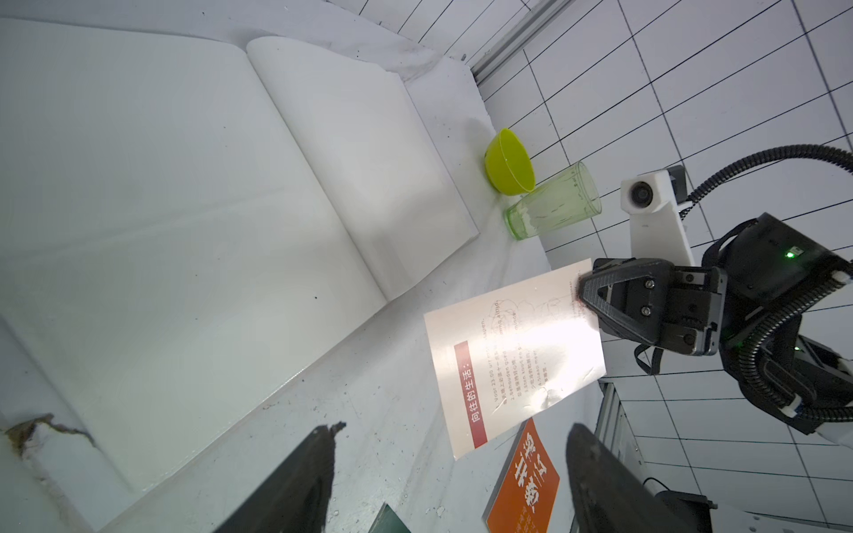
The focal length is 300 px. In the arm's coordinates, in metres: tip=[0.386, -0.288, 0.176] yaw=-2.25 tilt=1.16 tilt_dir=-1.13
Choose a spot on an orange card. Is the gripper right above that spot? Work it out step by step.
Orange card: at (522, 506)
Spot straight below the gripper: (266, 439)
Gap right in the image ≈ 0.293 m
Gap up in the image ≈ -0.062 m
Image right, in the arm's axes = (cos(yaw), sin(yaw)) = (cos(-2.25), sin(-2.25)) = (-0.628, -0.778)
Image up, in the arm's axes = (-sin(yaw), cos(yaw)) = (0.778, -0.628)
Move = gap right · image right + gap up · image up = 0.293 · (-0.628, -0.778) + (-0.062) · (0.778, -0.628) = (-0.232, -0.189) m
New position = tip + move = (0.386, -0.288) + (-0.232, -0.189) = (0.154, -0.477) m
Length of the move = √((-0.232)² + (-0.189)²) = 0.299 m
Lined up (within 0.02 m)? 0.299 ≥ 0.02, so no
